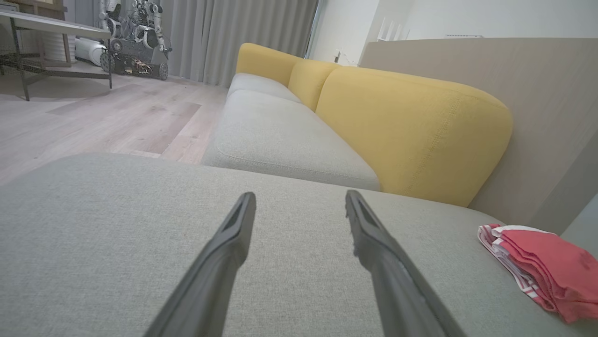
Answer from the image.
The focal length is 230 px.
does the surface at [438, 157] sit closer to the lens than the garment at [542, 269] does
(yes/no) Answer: No
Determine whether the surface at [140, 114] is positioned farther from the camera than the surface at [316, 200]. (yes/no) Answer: Yes
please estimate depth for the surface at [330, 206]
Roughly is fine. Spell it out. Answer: Forty-one centimetres
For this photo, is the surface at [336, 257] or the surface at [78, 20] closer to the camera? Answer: The surface at [336, 257]
